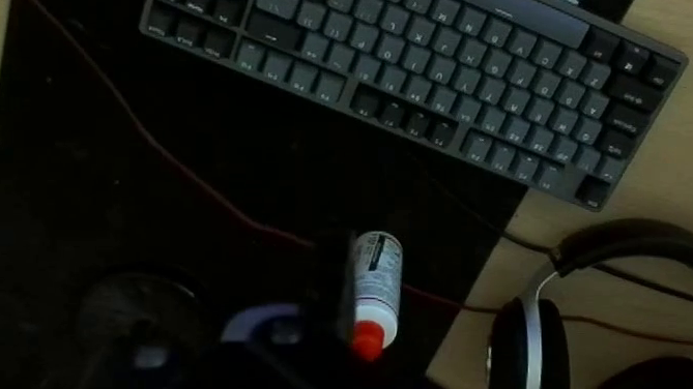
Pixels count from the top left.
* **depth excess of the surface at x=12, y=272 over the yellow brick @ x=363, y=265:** not in frame
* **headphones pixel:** x=669, y=239
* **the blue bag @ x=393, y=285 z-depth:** not in frame
